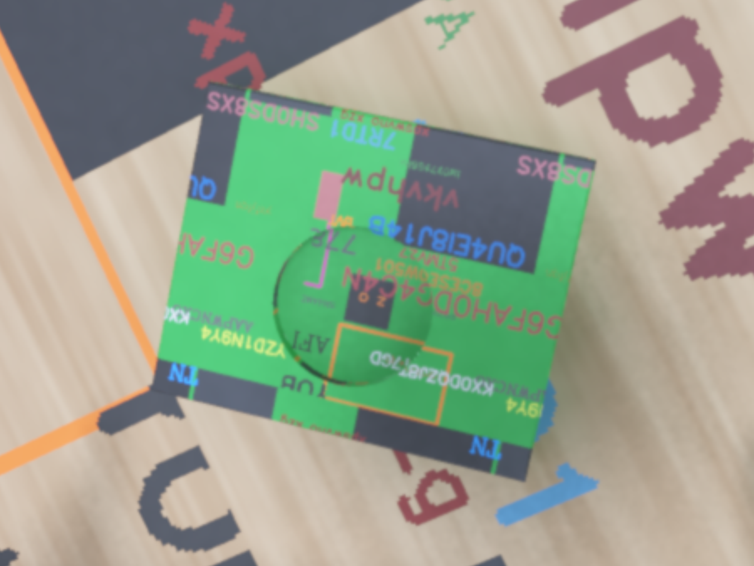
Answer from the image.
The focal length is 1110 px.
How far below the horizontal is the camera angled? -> Approx. 78°
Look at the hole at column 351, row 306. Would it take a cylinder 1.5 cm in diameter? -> Yes
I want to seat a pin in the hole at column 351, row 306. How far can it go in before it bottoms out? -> Approx. 0.3 cm
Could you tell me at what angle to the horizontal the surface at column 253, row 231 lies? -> Approx. 0°
